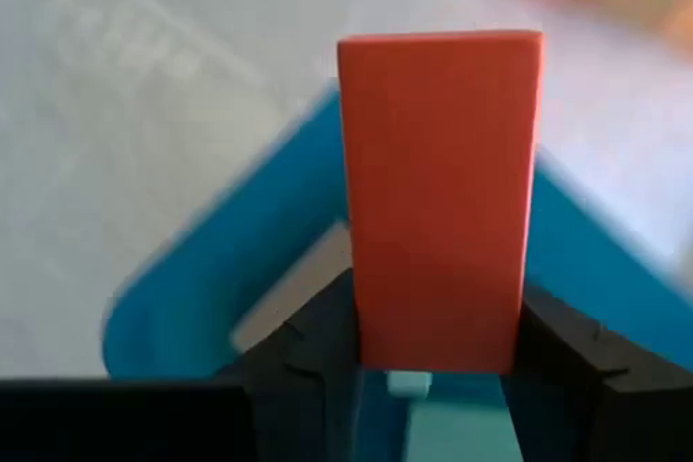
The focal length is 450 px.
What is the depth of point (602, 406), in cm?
6.0
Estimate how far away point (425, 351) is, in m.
0.085
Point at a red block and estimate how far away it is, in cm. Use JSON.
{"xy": [439, 193], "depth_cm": 7.3}
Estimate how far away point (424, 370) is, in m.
0.086
